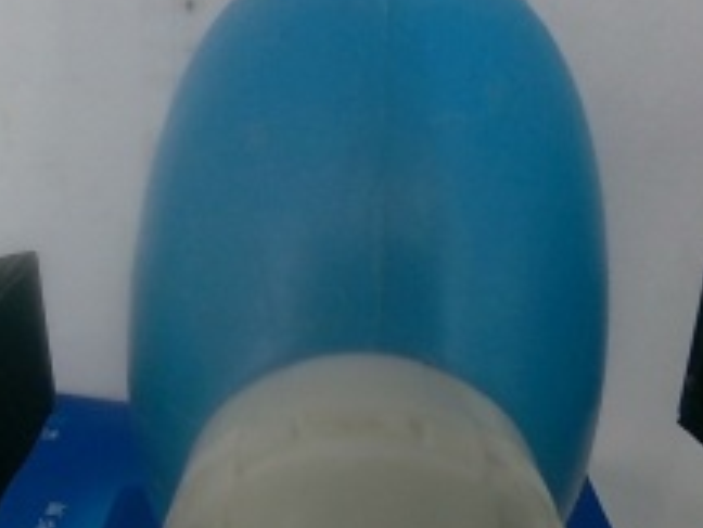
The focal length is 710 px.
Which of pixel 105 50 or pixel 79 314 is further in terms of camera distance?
pixel 79 314

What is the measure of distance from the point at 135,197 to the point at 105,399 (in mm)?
81

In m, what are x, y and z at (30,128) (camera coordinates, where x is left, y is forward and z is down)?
(0.107, 0.225, -0.045)

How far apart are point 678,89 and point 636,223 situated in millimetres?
44

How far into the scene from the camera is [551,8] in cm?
21.3

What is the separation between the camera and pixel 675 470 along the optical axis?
0.274 m

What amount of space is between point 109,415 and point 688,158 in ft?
0.706

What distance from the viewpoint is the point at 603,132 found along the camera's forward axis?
0.227 m

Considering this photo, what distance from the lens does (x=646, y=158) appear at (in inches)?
9.08

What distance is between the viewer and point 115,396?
26.3 cm

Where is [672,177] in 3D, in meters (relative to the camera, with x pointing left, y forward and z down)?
(-0.102, 0.233, -0.028)

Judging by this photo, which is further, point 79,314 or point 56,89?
point 79,314

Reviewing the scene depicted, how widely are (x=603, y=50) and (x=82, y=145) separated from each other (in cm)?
16.8

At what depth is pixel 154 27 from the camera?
0.701 feet

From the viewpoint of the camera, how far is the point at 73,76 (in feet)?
0.717

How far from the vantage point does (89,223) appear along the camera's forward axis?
23.7 cm

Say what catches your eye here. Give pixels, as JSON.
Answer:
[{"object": "white cap", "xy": [369, 497]}, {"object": "bottle", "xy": [369, 171]}]
